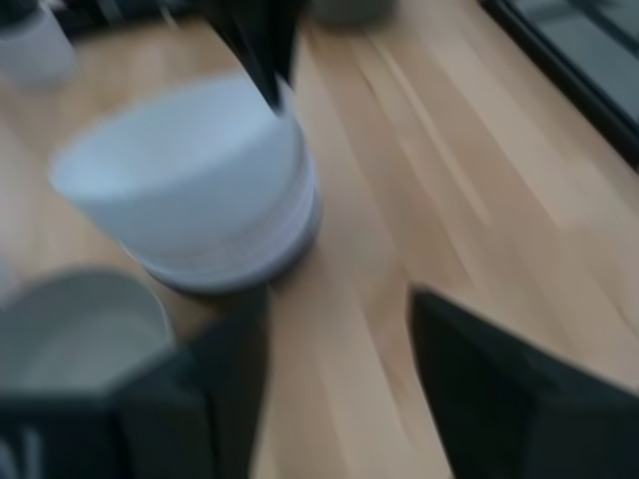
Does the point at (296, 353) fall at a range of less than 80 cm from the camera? Yes
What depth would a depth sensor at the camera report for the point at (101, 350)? Approximately 34.3 cm
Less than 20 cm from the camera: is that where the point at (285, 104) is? No
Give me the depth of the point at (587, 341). Approximately 32.3 cm
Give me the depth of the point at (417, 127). Approximately 46.4 cm
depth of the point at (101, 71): Approximately 57.5 cm
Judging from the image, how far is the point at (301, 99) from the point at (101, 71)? Approximately 29.1 cm
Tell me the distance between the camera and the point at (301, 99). Approximately 50.6 cm
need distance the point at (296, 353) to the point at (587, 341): Approximately 21.8 cm
